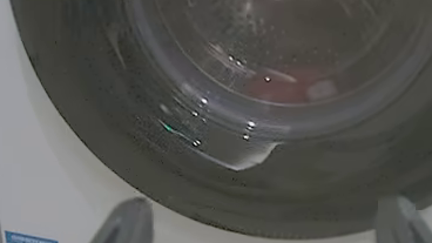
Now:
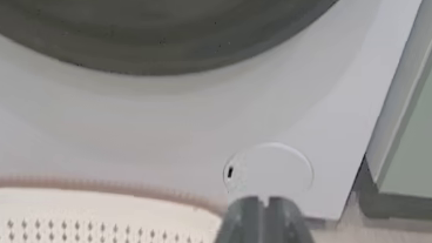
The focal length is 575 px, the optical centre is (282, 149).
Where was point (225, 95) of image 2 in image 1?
out of view
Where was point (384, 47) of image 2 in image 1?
out of view
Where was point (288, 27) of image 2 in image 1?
[425, 196]
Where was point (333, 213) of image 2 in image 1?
out of view
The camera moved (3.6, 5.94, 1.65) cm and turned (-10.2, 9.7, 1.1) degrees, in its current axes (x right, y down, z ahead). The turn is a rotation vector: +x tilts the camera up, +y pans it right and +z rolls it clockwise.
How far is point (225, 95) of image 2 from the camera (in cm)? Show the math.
Same point in image 1: out of view, so can't triangulate
Depth ≈ 63.5 cm
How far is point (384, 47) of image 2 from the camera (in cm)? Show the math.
Same point in image 1: out of view, so can't triangulate
Depth ≈ 60.5 cm
